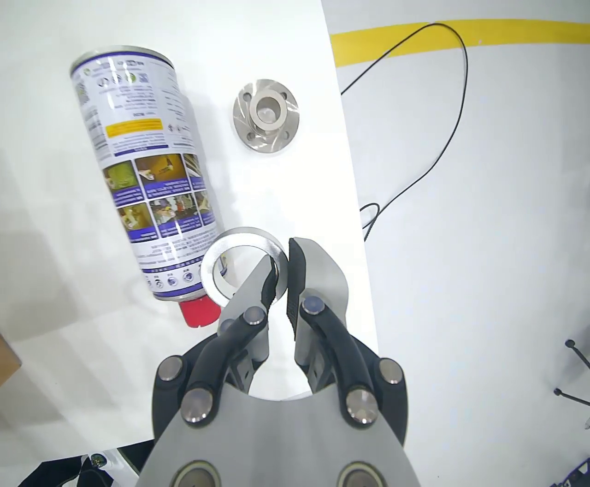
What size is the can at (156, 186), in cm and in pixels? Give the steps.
True span ≈ 16.6 cm
Opposite edges: (114, 46), (190, 300)
Span in pixels = sqrt((190 - 114)^2 + (300 - 46)^2) = 265 px
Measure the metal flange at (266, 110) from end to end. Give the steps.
True span ≈ 6.2 cm
Opposite edges: (266, 79), (266, 152)
Span in pixels = 152 - 79 = 73 px
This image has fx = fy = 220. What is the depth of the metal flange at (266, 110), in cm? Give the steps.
Depth = focal length * true span / span in pixels = 220 * 6.2 / 73 = 18.7 cm
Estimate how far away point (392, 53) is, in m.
0.71
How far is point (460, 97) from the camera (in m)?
0.79
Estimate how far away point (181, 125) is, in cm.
14.8
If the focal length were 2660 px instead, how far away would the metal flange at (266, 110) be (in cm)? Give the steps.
Depth = focal length * true span / span in pixels = 2660 * 6.2 / 73 = 225.9 cm
